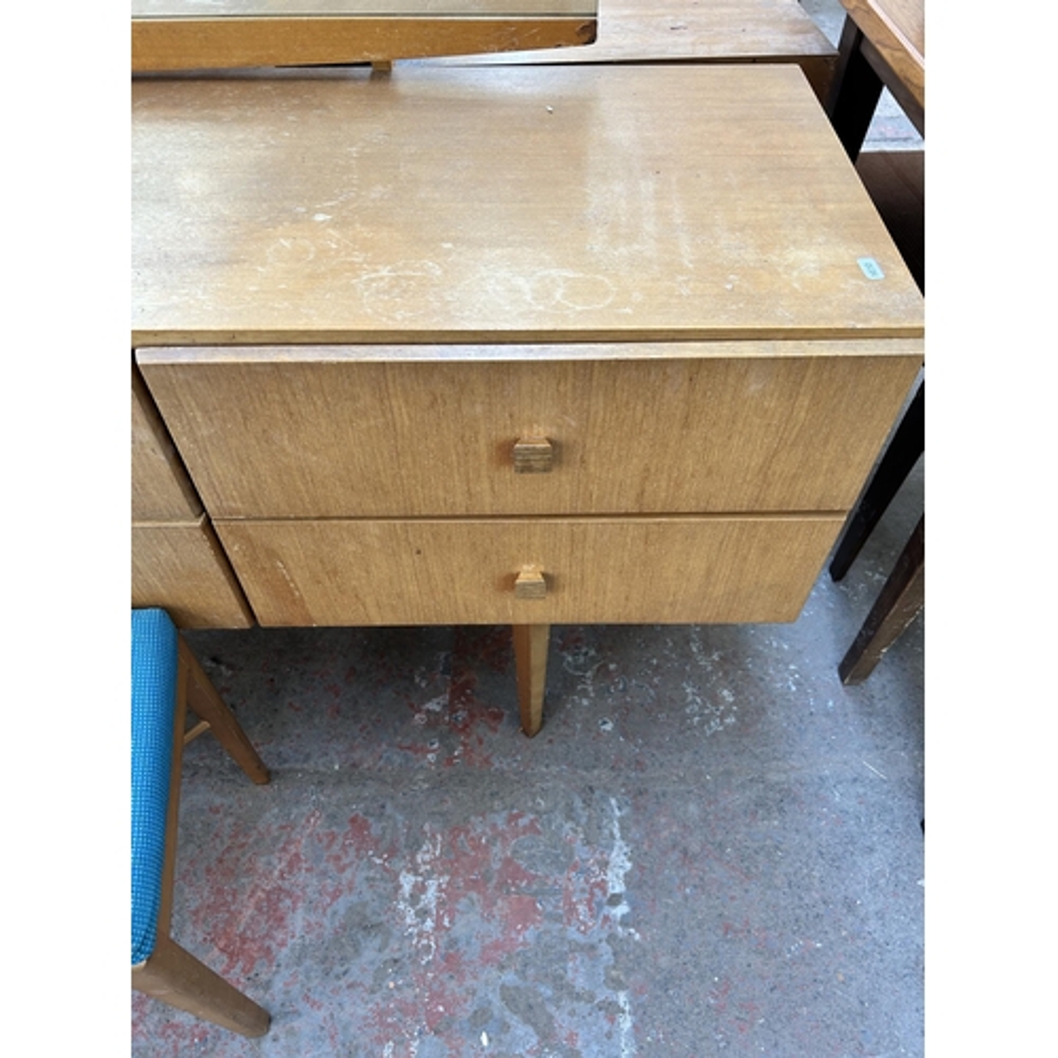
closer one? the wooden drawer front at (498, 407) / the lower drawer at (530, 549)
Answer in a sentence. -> Between the wooden drawer front at (498, 407) and the lower drawer at (530, 549), the one closer to the camera is the wooden drawer front.
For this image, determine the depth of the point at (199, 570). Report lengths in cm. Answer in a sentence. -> The photo places the point at (199, 570) at a depth of 109.2 cm.
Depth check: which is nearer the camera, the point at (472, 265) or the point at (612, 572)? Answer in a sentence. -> Of the point at (472, 265) and the point at (612, 572), the lower depth value goes to the point at (472, 265).
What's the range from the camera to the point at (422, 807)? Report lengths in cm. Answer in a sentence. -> The estimated depth of the point at (422, 807) from the camera is 147.5 cm.
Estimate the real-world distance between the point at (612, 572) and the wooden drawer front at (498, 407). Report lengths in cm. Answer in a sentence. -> The real-world distance between the point at (612, 572) and the wooden drawer front at (498, 407) is approximately 26.8 cm.
